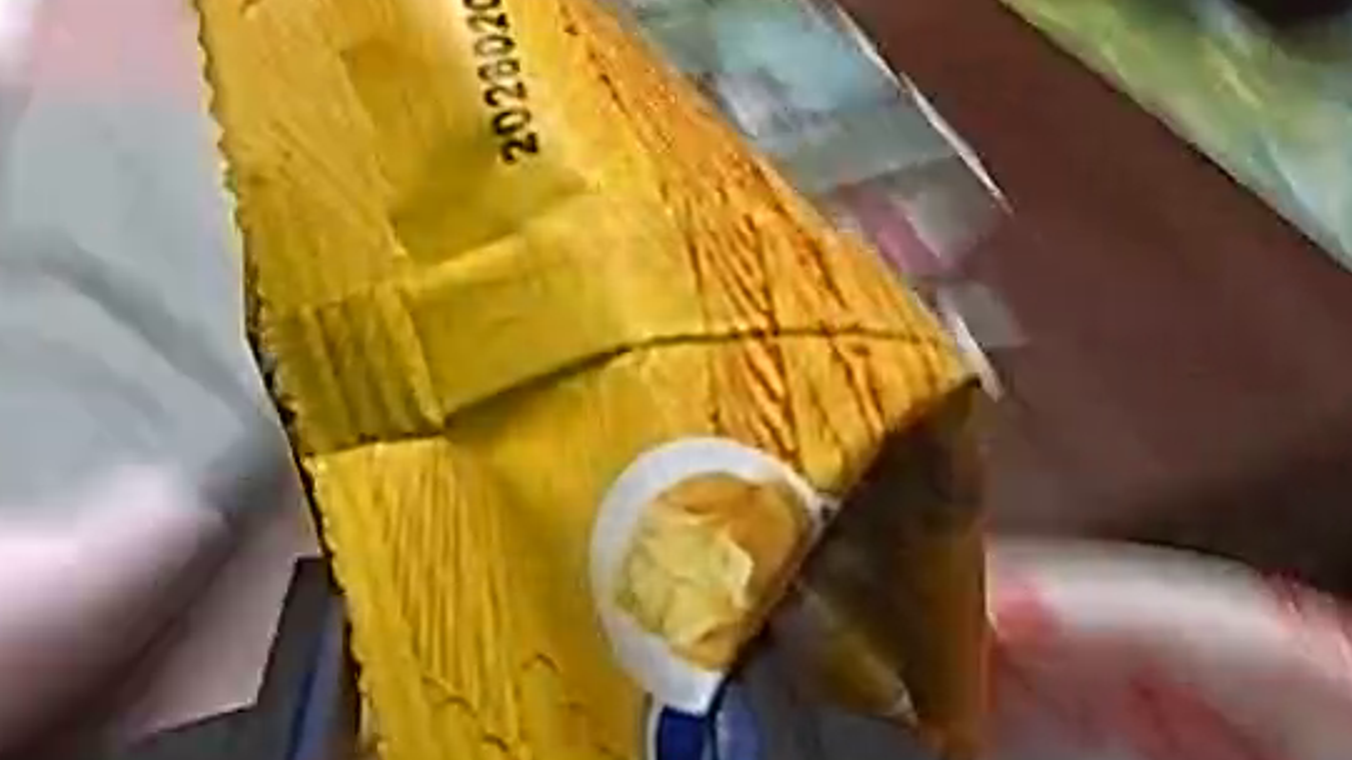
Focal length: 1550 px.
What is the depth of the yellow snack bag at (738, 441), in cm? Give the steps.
True size ≈ 5.2 cm
Endpoints: (331, 559), (977, 373)
Size in the image = √((977 - 331)² + (559 - 373)²) = 672 px
Depth = focal length × true size / size in the image = 1550 × 5.2 / 672 = 12.0 cm
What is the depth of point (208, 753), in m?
0.092
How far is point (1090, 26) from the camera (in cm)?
44.6
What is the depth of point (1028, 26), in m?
0.448
